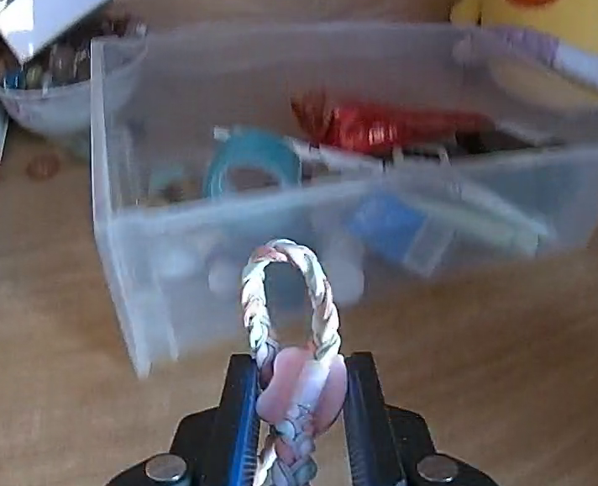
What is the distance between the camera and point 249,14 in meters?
0.379

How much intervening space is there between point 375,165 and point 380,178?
4.08 inches

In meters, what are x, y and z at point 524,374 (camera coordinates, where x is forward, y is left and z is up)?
(0.204, -0.097, -0.057)

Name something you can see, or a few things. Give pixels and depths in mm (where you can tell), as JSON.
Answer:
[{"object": "braided band", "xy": [292, 336]}, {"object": "teal tape roll", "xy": [250, 164], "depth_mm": 200}, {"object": "clear bin", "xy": [347, 168]}]

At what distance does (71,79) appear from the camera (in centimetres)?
26.8

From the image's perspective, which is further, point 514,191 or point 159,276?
point 514,191

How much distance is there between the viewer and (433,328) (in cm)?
22.1

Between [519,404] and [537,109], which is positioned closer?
[519,404]

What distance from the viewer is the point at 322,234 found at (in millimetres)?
180

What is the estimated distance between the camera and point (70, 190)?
0.913 feet

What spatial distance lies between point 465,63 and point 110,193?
28.1cm

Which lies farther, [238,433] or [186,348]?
[186,348]

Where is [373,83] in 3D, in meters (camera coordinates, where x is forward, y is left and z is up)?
(0.326, -0.049, 0.105)

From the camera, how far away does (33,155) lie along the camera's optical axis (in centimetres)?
29.9

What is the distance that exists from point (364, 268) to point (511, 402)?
0.275ft

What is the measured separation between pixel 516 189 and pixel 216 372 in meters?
0.145

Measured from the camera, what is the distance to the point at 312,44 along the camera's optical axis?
29.3cm

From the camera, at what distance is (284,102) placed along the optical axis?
312 millimetres
